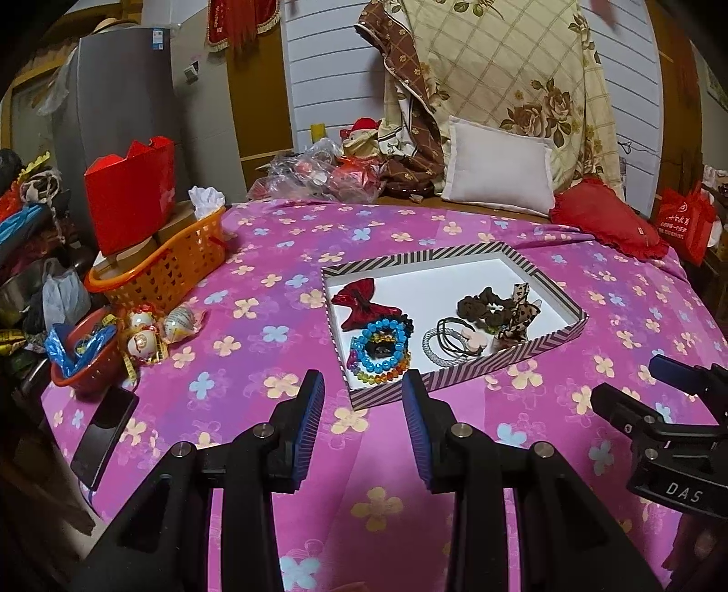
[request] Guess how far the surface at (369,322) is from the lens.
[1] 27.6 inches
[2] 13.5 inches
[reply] 2
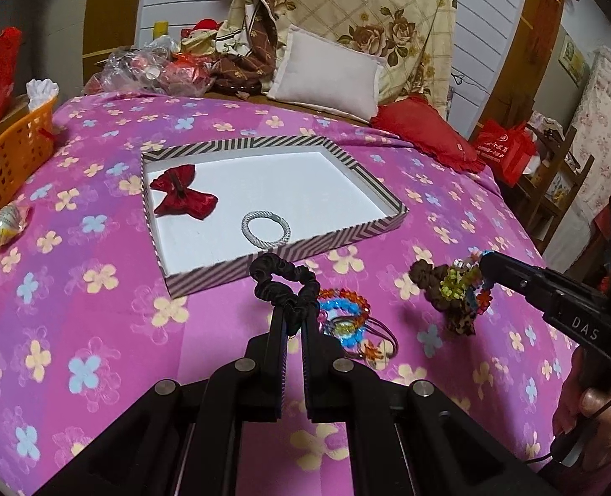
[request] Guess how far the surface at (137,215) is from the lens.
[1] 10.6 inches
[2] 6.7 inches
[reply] 1
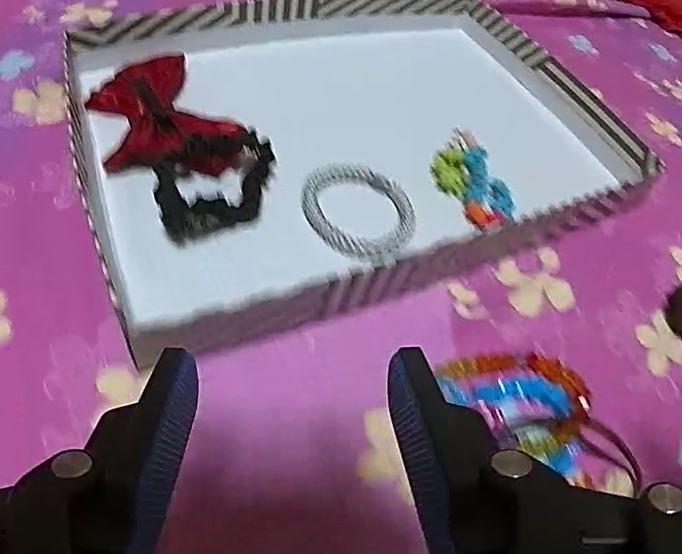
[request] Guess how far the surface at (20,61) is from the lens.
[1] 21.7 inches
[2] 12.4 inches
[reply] 2
